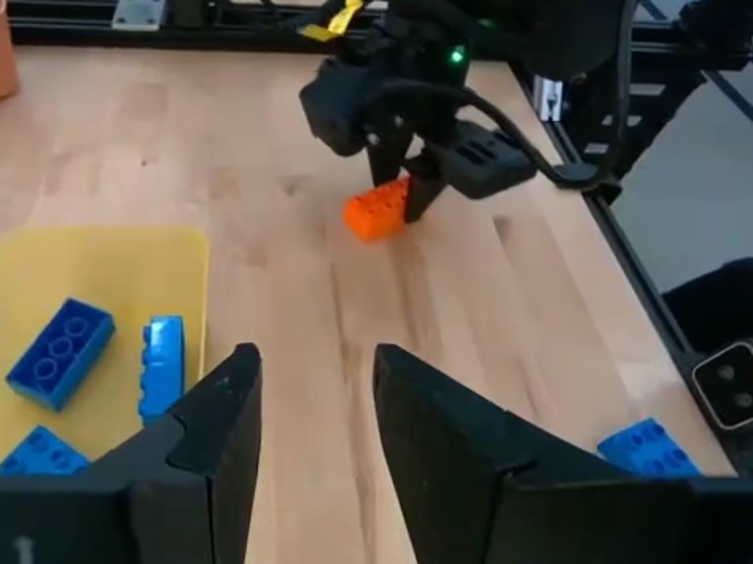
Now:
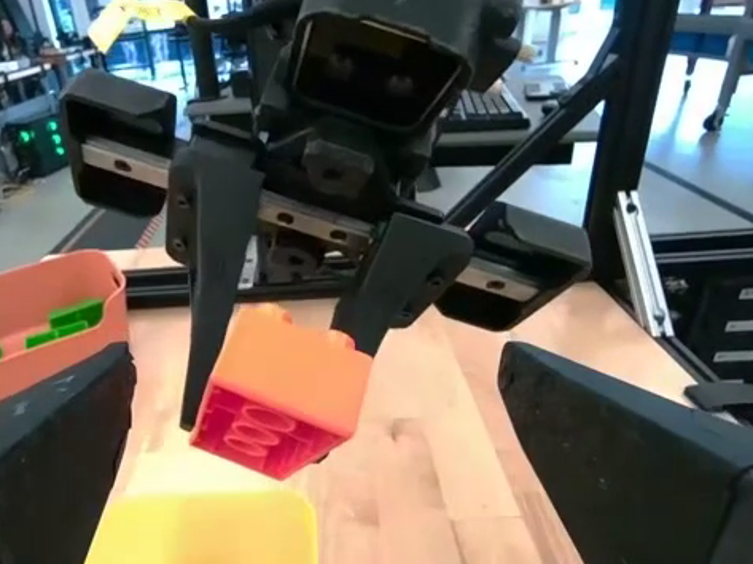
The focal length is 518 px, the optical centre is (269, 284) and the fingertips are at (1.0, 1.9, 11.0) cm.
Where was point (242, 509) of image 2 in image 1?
[141, 241]
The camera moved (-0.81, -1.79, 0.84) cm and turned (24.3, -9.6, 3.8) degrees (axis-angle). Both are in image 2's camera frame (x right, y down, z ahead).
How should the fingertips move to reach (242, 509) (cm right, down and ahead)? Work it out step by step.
In image 1: (141, 241)
Lens distortion: small
With the camera's turn undone = (141, 241) rotated by (-24.3, 9.6, -3.8) degrees = (232, 473)
Disparity in y = 473 − 509 = -36 px
Pixels from centre = 473 − 284 = 189 px
Depth = (focal length × move down − pixels from centre × move ahead) / disparity = (518 × (-1.79) − 189 × 0.84) / (-36) = (-927.22 − 158.76) / (-36) = -1085.98 / (-36) = 30.2 cm
Right of the camera = (x − centre x) × depth / focal length = (242 − 269) × 30.2 / 518 = -1.6 cm
Down from the camera = (y − centre y) × depth / focal length = (509 − 284) × 30.2 / 518 = 13.1 cm
From the fingertips = (right, down, depth) − fingertips = (-1.6, 13.1, 30.2) − (1.0, 1.9, 11.0) = (-2.6, 11.2, 19.2) cm
Would the fingertips close on that exact spot? no
